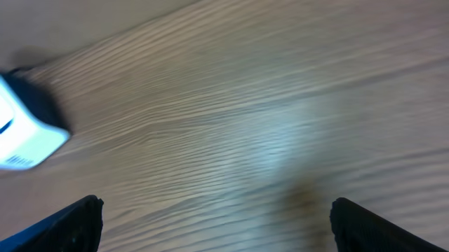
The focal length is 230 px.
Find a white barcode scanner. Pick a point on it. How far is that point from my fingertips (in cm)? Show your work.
Where the fingertips would meet: at (222, 208), depth: about 9.5 cm
White barcode scanner: at (35, 133), depth: about 28.9 cm
Forward = object depth - fingertip depth = 28.9 - 9.5 = 19.4 cm
Right of the fingertips: about -24.0 cm
Down from the fingertips: about -2.4 cm
Distance = sqrt(forward^2 + right^2 + down^2) = sqrt(19.4^2 + (-24.0)^2 + (-2.4)^2) = 31.0 cm
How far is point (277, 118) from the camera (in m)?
0.257
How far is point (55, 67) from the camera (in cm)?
37.1
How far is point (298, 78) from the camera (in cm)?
25.8
